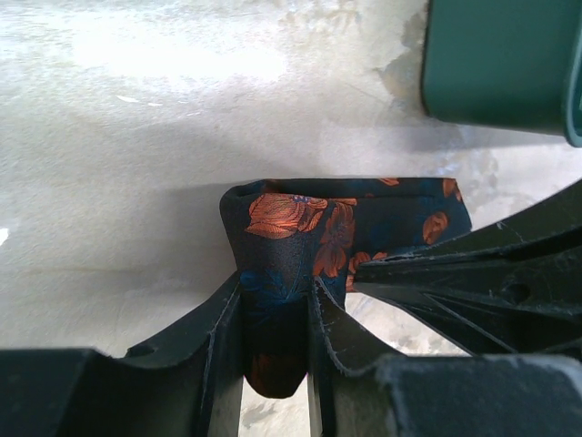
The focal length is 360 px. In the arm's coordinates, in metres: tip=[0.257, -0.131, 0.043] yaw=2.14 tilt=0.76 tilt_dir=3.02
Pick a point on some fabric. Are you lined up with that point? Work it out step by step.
Fabric: pixel (294, 229)
Going straight down, the gripper lands at: (241, 252)
Error right in the image ≈ -0.010 m (as if seen from straight overhead; perspective puts the point's pixel right of the landing spot)
Error up in the image ≈ 0.031 m
Image right, in the arm's axes = (cos(yaw), sin(yaw)) = (cos(2.14), sin(2.14)) = (-0.539, 0.842)
Image up, in the arm's axes = (-sin(yaw), cos(yaw)) = (-0.842, -0.539)
Move = error right · image right + error up · image up = -0.010 · (-0.539, 0.842) + 0.031 · (-0.842, -0.539) = (-0.021, -0.025) m
Target = tip + move = (0.257, -0.131) + (-0.021, -0.025) = (0.236, -0.156) m
Distance to move = √((-0.021)² + (-0.025)²) = 0.033 m
Lined up (within 0.02 m)? 0.033 ≥ 0.02, so no
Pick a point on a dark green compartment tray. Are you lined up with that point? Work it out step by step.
Dark green compartment tray: pixel (502, 66)
Going straight down, the gripper lands at: (241, 252)
Error right in the image ≈ 0.111 m
Error up in the image ≈ 0.090 m
Image right, in the arm's axes = (cos(yaw), sin(yaw)) = (cos(2.14), sin(2.14)) = (-0.539, 0.842)
Image up, in the arm's axes = (-sin(yaw), cos(yaw)) = (-0.842, -0.539)
Move = error right · image right + error up · image up = 0.111 · (-0.539, 0.842) + 0.090 · (-0.842, -0.539) = (-0.136, 0.045) m
Target = tip + move = (0.257, -0.131) + (-0.136, 0.045) = (0.121, -0.086) m
Distance to move = √((-0.136)² + 0.045²) = 0.143 m
Lined up (within 0.02 m)? 0.143 ≥ 0.02, so no
